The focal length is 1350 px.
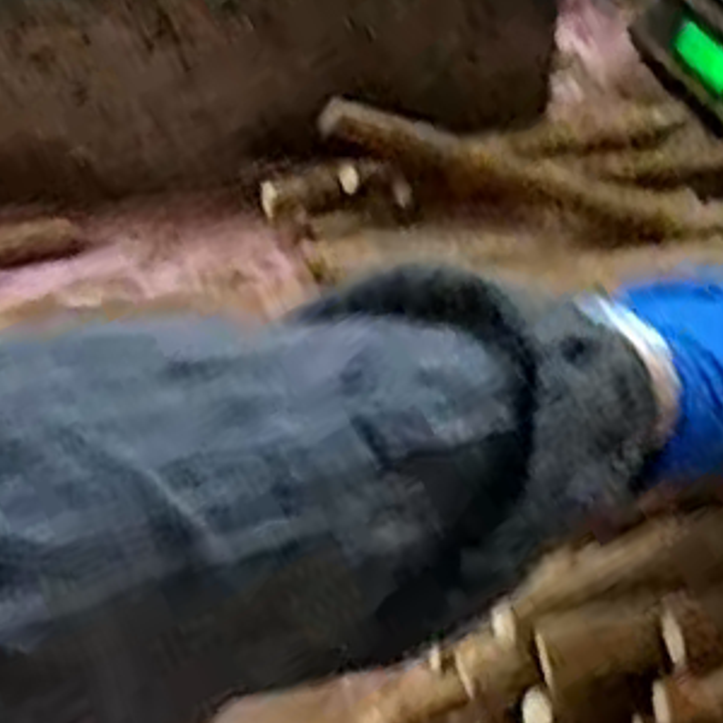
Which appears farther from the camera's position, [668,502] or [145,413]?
[668,502]

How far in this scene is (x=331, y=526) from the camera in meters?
0.327

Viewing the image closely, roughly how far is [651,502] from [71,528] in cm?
31.9

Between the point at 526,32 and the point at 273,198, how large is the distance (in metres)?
0.197

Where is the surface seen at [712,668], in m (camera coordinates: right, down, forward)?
(0.126, 0.110, 0.495)

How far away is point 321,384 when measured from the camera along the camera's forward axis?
34.3cm

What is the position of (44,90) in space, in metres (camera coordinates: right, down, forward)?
(-0.192, -0.165, 0.816)

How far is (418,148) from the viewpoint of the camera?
82.0cm

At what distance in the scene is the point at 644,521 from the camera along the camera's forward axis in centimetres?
53.6

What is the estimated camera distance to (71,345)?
0.303 metres

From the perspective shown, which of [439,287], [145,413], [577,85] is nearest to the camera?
[145,413]

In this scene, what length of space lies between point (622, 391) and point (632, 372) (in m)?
0.011

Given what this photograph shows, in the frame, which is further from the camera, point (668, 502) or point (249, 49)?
point (249, 49)

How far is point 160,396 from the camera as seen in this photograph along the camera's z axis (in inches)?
11.94

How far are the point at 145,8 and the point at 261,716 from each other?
1.381 ft

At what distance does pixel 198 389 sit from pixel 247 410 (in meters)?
0.014

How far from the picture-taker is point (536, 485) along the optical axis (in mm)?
384

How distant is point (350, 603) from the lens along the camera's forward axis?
1.134 feet

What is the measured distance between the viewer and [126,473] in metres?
0.283

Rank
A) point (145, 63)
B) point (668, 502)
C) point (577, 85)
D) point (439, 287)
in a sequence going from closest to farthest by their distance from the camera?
point (439, 287), point (668, 502), point (145, 63), point (577, 85)

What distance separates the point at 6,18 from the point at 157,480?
1.789ft

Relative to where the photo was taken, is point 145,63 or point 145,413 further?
point 145,63

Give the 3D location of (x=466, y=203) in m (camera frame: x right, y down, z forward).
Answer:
(0.064, -0.096, 0.814)
